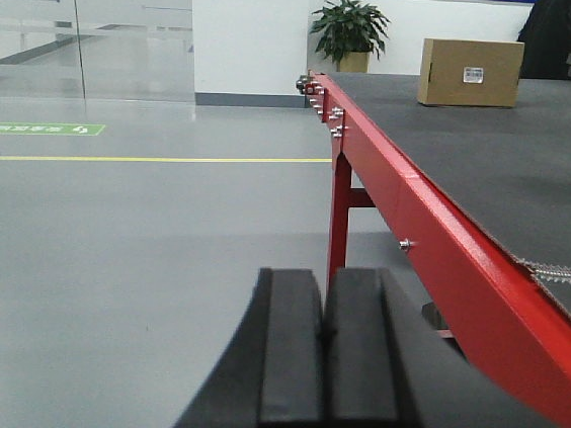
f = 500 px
From this photo, how wide is the plain brown cardboard box at (443, 86)?
=> 0.14 metres
How far would I have to move to get from the plain brown cardboard box at (443, 86) to the potted plant at (351, 27) in a straight line?
=> 3.27 metres
Report the depth value at the potted plant at (351, 27).
=> 4.19 metres
